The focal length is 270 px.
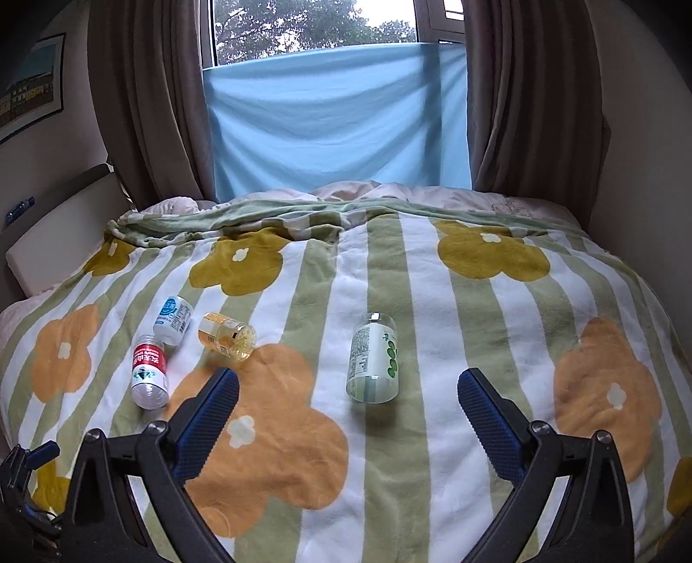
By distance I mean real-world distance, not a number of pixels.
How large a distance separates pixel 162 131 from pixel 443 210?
3.404ft

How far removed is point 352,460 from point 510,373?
243 mm

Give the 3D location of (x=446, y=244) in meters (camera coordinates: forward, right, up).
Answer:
(0.493, 0.199, 0.102)

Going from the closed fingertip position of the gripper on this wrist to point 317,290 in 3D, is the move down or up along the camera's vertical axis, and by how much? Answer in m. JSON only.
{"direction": "up", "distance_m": 0.046}

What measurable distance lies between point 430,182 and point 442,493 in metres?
1.083

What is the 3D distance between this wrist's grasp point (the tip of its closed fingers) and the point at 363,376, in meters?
0.171

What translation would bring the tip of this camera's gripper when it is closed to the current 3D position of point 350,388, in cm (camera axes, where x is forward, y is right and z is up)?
(17.1, 0.4, -7.2)

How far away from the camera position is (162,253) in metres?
0.633

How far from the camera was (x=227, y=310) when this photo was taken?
46.6 centimetres

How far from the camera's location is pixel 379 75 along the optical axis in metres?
0.740

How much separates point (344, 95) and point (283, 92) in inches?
9.62

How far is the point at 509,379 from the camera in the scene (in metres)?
0.307

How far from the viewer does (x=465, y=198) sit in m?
0.737

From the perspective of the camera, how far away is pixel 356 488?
0.755 feet

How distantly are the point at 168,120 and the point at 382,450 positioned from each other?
45.49 inches

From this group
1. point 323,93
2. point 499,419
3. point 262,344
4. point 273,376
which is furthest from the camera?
point 323,93

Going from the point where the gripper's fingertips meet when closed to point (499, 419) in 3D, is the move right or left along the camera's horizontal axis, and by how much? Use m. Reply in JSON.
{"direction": "right", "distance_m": 0.052}

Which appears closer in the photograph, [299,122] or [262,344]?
[262,344]

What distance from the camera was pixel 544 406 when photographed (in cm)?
25.6

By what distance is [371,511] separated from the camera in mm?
207

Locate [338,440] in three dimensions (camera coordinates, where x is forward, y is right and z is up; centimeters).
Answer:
(27.7, -0.9, -16.7)

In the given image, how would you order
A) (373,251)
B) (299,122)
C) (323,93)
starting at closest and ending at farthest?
1. (373,251)
2. (323,93)
3. (299,122)

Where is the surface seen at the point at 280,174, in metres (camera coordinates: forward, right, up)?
(1.025, -0.278, 0.518)

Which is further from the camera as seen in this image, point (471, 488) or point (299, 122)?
point (299, 122)

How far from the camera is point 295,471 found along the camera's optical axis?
24.9cm

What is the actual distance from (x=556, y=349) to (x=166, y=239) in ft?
3.256

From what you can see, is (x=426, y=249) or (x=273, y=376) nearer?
(x=273, y=376)
